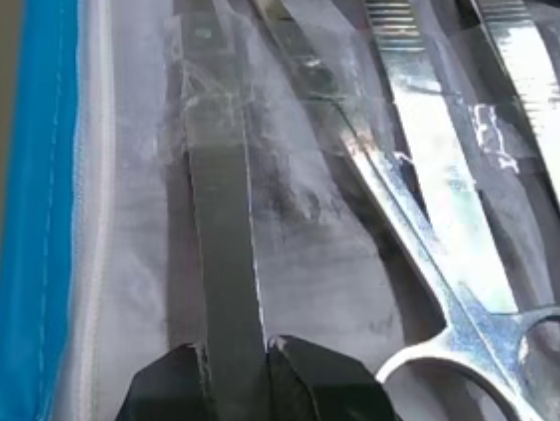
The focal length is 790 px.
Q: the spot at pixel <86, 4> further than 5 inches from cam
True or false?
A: true
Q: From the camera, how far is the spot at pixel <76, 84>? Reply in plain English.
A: Depth: 5.6 inches.
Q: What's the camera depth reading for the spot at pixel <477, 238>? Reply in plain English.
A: Approximately 5.2 inches.
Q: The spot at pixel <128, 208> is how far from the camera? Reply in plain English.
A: Approximately 5.0 inches.
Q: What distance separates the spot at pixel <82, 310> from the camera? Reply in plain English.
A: About 4.5 inches from the camera.
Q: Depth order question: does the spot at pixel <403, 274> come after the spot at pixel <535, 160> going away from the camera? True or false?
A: false
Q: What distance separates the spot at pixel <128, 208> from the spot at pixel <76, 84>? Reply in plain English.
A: About 1.2 inches.
